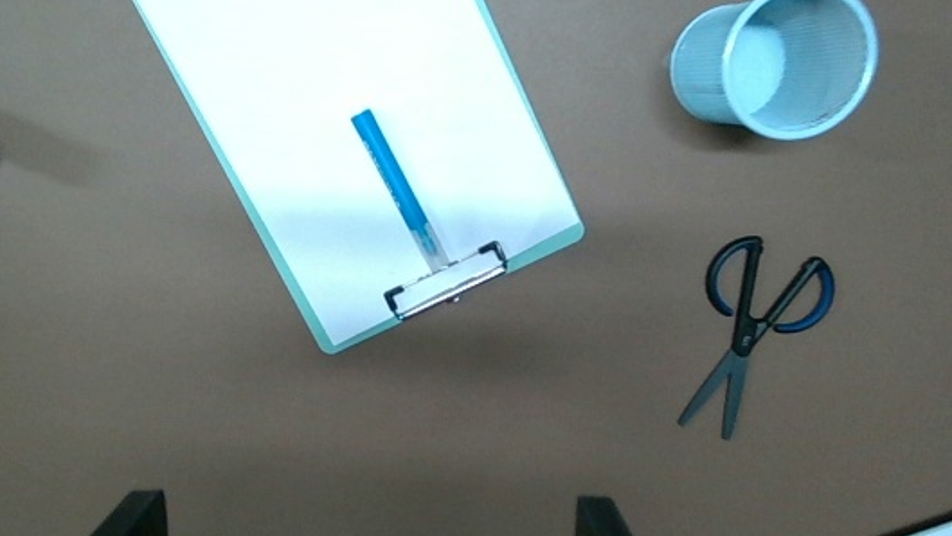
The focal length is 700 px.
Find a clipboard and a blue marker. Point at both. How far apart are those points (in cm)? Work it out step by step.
Clipboard: pixel (330, 6), depth ≈ 48.8 cm
Blue marker: pixel (366, 123), depth ≈ 49.6 cm
Gap in the image plane ≈ 8.5 cm
Depth gap = 49.6 − 48.8 = 0.8 cm
Total distance = √(gap in the image plane² + depth gap²) = √(8.5² + 0.8²) = 8.5 cm
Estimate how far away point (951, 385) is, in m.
0.55
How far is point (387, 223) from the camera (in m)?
0.52
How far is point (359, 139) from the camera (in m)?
0.51
